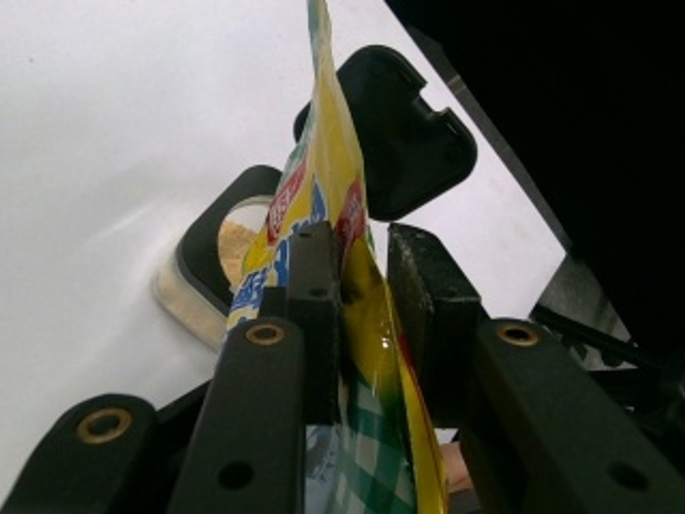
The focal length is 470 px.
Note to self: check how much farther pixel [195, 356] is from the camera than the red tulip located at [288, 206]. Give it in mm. Not in frame
